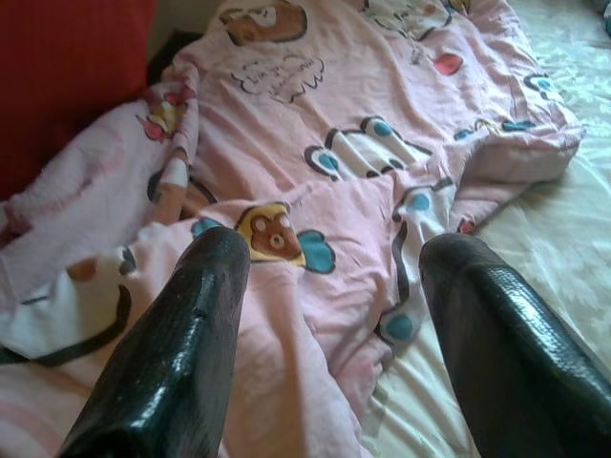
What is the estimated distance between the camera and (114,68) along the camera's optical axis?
0.449 m

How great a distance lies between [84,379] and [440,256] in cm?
26.1

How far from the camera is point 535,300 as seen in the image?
6.6cm

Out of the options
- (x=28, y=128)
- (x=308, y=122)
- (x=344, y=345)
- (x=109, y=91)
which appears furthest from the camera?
(x=308, y=122)

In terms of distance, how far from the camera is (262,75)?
0.612 metres

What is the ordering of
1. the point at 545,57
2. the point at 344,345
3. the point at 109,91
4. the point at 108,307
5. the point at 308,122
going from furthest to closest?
the point at 545,57 → the point at 308,122 → the point at 109,91 → the point at 344,345 → the point at 108,307

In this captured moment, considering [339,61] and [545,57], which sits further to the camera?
[545,57]

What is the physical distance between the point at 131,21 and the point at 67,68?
0.104 metres

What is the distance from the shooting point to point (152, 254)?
0.925 feet

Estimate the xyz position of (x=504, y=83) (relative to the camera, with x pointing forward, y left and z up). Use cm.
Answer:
(68.4, -35.8, 26.1)

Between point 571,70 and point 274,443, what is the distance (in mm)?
942

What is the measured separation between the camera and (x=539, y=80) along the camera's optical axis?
0.680 metres

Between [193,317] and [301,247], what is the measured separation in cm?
28.9

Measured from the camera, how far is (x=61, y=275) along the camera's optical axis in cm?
28.2

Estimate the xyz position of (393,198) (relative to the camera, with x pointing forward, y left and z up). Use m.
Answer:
(0.425, -0.097, 0.033)

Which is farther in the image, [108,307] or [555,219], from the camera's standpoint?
[555,219]

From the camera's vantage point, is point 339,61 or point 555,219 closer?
point 555,219

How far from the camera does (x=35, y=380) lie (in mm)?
248

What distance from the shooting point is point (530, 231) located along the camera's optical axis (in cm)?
48.2

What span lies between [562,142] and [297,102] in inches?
14.83

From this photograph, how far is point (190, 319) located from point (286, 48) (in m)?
0.701

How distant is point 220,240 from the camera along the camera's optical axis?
0.309ft

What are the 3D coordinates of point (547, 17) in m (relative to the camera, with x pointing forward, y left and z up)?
(0.979, -0.625, 0.543)
